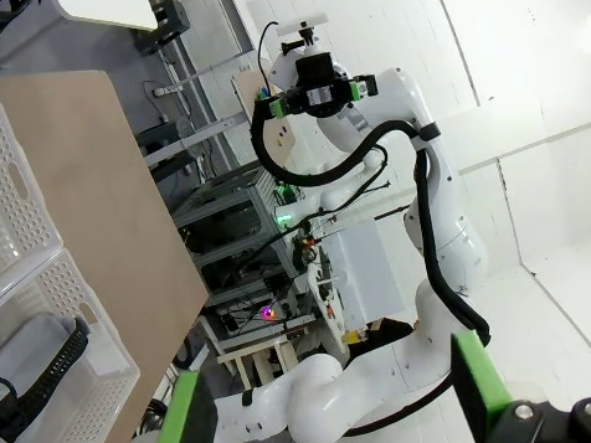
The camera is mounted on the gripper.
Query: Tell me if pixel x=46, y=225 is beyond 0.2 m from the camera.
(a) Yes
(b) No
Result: a
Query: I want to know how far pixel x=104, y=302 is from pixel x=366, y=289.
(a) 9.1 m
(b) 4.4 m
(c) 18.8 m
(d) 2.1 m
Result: d
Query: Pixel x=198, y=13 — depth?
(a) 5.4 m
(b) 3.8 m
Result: b
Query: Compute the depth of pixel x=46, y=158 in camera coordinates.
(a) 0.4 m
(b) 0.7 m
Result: b
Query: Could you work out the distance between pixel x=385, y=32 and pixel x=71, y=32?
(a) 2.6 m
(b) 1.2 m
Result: a
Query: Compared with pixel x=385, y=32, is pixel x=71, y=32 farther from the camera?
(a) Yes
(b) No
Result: b
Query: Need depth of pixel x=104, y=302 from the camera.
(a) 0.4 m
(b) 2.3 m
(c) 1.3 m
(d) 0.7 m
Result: d
